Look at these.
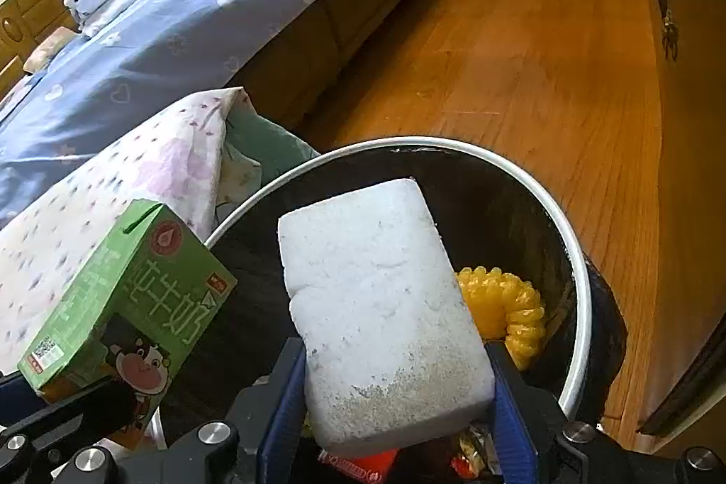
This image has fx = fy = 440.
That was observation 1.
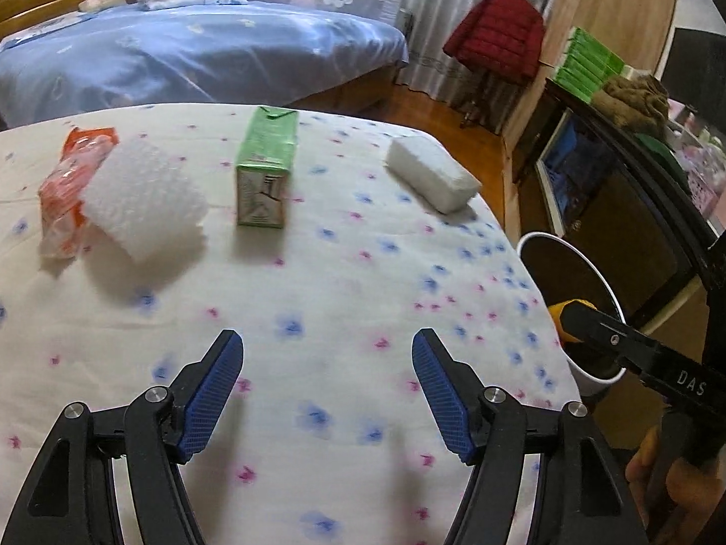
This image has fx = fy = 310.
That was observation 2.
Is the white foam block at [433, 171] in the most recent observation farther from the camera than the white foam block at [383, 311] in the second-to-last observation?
yes
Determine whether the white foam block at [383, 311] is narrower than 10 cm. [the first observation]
yes
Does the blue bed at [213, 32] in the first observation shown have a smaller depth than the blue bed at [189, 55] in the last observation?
no
